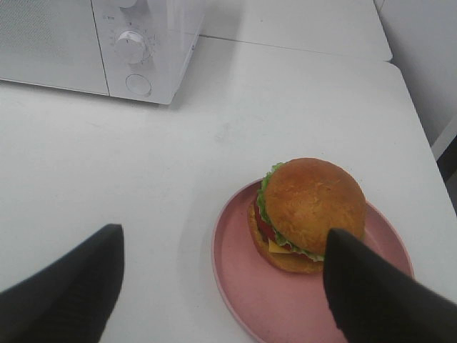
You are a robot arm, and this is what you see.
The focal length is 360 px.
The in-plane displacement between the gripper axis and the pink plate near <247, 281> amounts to 2.2 centimeters right and 17.0 centimeters down.
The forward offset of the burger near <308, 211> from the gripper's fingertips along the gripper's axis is 17.9 centimeters.
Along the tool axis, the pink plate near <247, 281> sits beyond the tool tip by 18.9 centimeters.
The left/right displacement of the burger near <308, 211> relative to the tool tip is 7.5 centimeters right.
